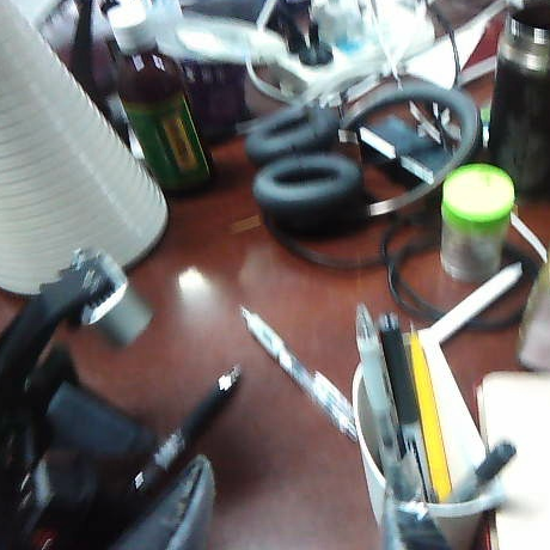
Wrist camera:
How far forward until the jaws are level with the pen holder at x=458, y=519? 3.1 inches
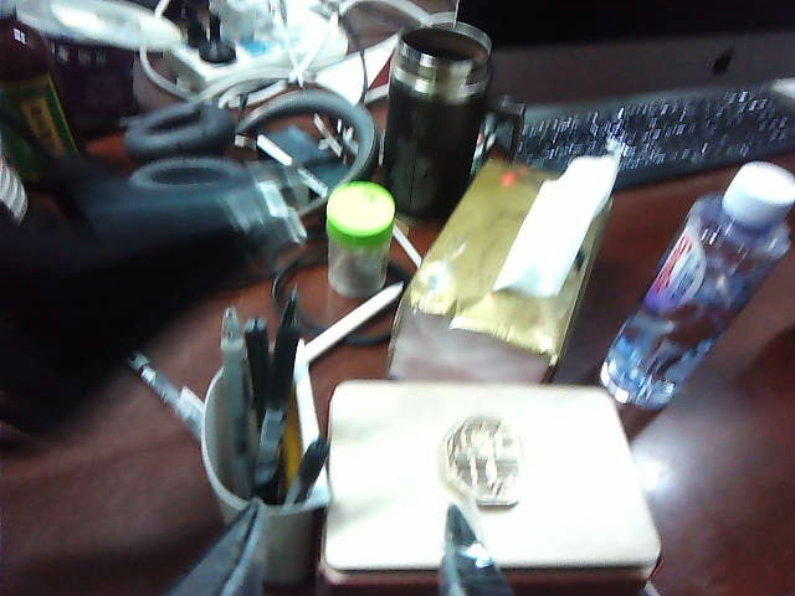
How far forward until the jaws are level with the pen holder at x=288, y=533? 3.9 inches
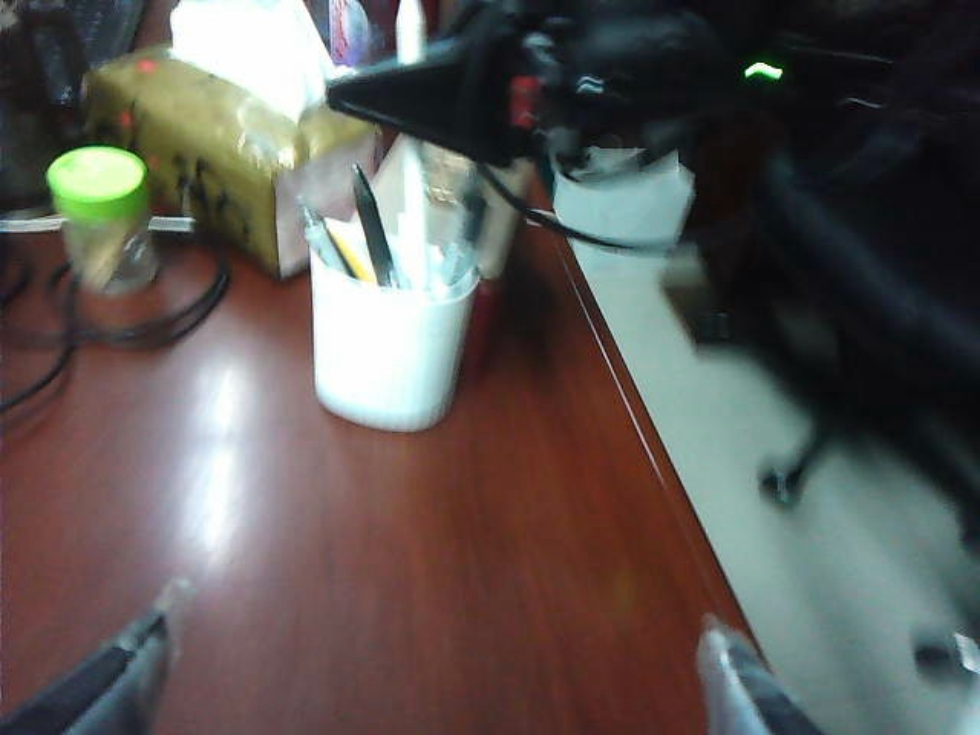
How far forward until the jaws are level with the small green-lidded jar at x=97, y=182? 13.8 inches
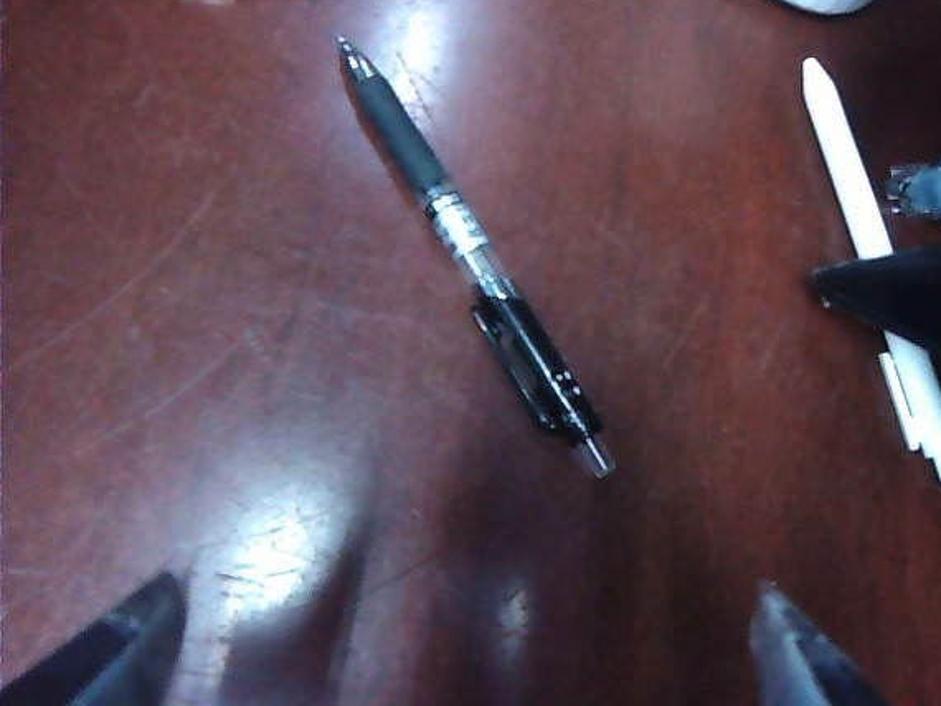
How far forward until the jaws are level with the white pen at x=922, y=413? 4.8 inches
